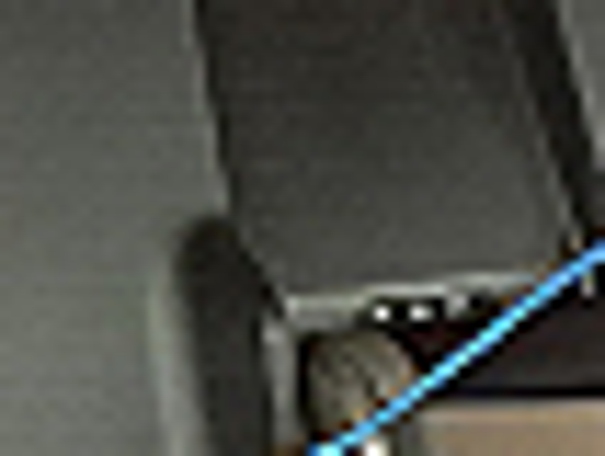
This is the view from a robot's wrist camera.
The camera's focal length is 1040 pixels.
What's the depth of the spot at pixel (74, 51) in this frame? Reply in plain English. Somewhere near 44.2 cm.
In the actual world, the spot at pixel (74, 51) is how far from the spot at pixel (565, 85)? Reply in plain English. The distance is about 24.5 cm.
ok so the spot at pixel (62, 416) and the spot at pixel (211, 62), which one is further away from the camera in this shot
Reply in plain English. It's the spot at pixel (211, 62).
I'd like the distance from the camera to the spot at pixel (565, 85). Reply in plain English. The spot at pixel (565, 85) sits about 52.8 cm away.
